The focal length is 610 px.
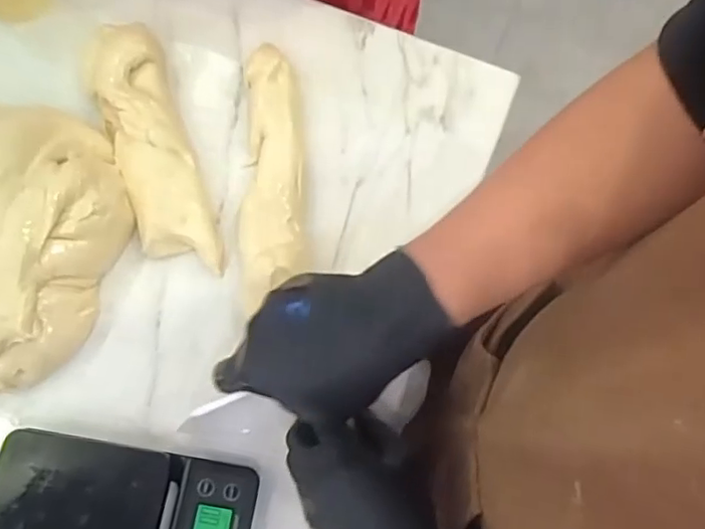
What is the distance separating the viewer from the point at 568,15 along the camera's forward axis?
1877 millimetres

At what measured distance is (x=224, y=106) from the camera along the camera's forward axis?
1.899 ft

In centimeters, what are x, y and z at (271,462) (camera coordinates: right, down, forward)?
(-6.4, 15.6, 48.2)

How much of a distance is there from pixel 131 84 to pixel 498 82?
349 millimetres

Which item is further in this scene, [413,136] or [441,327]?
[413,136]

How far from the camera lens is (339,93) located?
0.579m

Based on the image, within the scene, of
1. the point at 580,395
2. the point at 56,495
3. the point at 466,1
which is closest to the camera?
the point at 580,395

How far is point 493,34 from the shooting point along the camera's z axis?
1795mm

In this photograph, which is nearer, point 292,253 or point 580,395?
point 580,395

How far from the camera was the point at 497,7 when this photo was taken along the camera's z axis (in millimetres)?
1819

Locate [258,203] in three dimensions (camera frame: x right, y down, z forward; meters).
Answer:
(-0.081, -0.052, 0.524)

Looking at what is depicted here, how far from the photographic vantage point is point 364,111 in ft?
1.895

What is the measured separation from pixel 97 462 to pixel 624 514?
1.206ft

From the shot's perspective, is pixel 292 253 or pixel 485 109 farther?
pixel 485 109

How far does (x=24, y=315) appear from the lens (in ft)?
1.484

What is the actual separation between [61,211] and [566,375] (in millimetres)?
391

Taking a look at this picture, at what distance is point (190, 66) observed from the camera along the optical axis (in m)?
0.586

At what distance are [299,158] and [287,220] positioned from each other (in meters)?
0.065

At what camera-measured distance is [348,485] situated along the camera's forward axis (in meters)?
0.394

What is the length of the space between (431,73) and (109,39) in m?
0.302

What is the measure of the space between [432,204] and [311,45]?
0.201 m

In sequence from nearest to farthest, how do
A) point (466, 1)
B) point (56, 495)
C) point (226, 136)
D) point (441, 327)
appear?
point (441, 327) < point (56, 495) < point (226, 136) < point (466, 1)

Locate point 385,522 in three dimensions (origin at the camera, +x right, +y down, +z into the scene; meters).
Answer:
(0.021, 0.162, 0.384)
